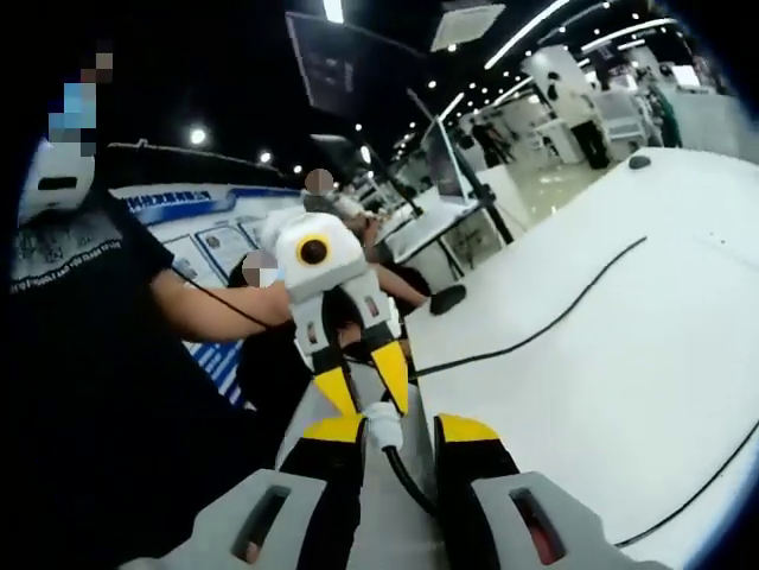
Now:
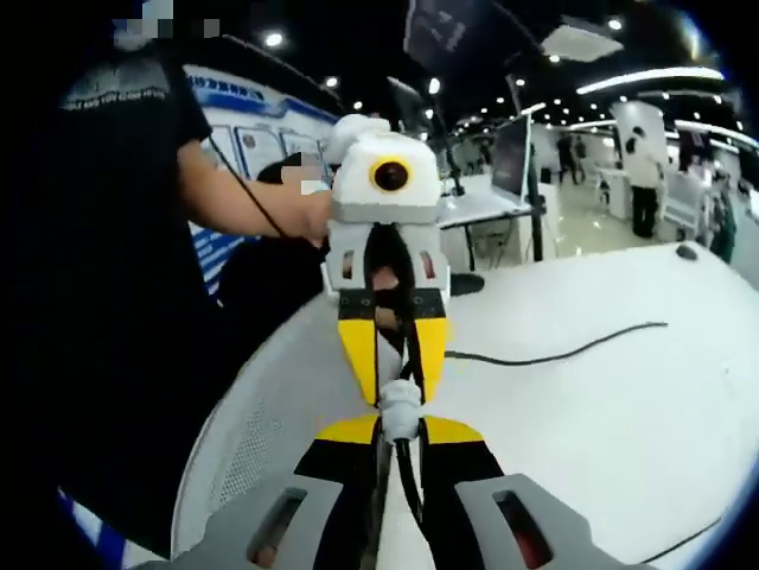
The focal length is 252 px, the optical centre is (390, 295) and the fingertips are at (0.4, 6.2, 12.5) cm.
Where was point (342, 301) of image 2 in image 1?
[314, 361]
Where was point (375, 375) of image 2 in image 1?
[354, 406]
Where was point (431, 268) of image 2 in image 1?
[375, 307]
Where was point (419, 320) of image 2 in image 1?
[374, 351]
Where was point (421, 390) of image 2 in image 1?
[395, 405]
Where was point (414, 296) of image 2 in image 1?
[366, 335]
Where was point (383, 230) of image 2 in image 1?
[333, 293]
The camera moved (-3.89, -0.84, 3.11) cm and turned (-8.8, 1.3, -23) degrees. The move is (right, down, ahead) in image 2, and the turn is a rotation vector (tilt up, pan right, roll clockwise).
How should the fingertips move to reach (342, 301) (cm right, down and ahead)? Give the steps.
In image 1: (314, 361)
Lens distortion: too large to triangulate
Estimated depth ≈ 15.4 cm
Right of the camera = (x - centre x) × depth / focal length = (342 - 390) × 15.4 / 252 = -2.9 cm
Down from the camera = (y - centre y) × depth / focal length = (301 - 295) × 15.4 / 252 = 0.4 cm
From the fingertips = (right, down, depth) - fingertips = (-2.9, 0.4, 15.4) - (0.4, 6.2, 12.5) = (-3.3, -5.8, 2.9) cm
Between the fingers? no
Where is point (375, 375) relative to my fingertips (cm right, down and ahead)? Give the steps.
In image 1: (354, 406)
Lens distortion: too large to triangulate
Estimated depth ≈ 14.5 cm
Right of the camera ≈ -0.9 cm
Down from the camera ≈ 4.8 cm
From the fingertips = (right, down, depth) - fingertips = (-0.9, 4.8, 14.5) - (0.4, 6.2, 12.5) = (-1.3, -1.4, 2.0) cm
Between the fingers? no
